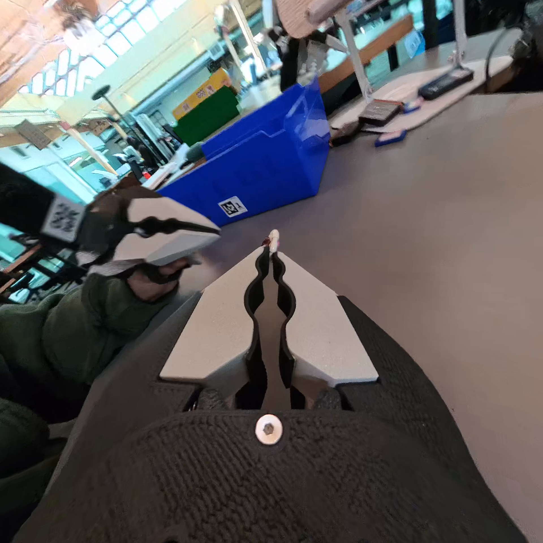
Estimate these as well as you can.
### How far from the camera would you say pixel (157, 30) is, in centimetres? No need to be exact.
458 centimetres.

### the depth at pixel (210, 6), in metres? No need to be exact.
4.49 metres.

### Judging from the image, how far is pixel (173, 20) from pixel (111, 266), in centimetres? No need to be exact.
687 centimetres.

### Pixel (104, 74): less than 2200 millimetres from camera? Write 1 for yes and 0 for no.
0

